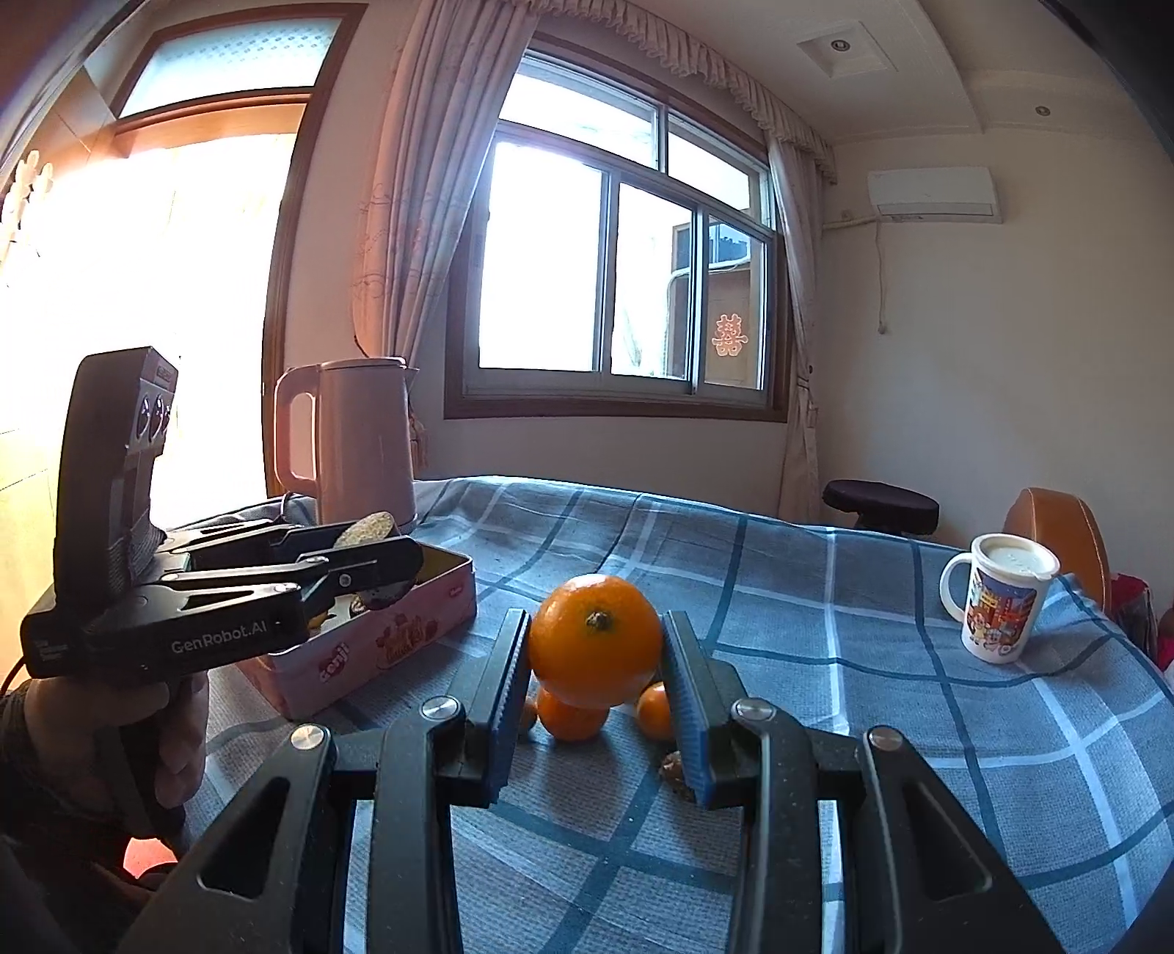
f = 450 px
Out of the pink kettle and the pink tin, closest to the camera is the pink tin.
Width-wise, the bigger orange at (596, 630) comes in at 31 mm.
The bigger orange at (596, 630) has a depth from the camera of 99 mm.
